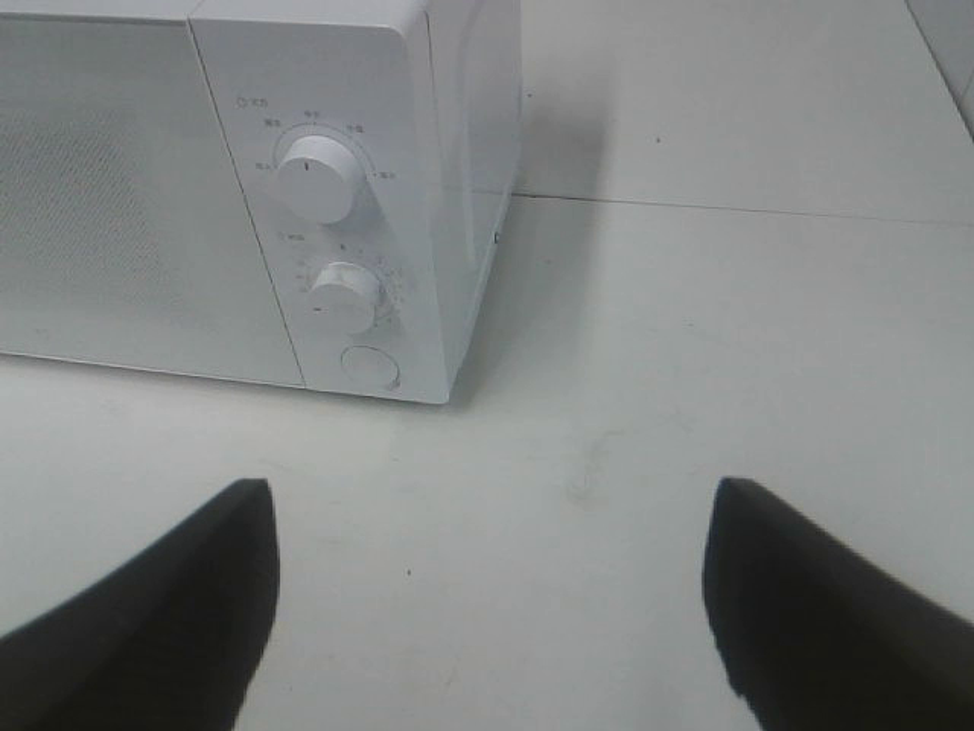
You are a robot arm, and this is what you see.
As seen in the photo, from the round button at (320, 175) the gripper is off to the right.
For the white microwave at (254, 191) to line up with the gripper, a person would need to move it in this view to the right.
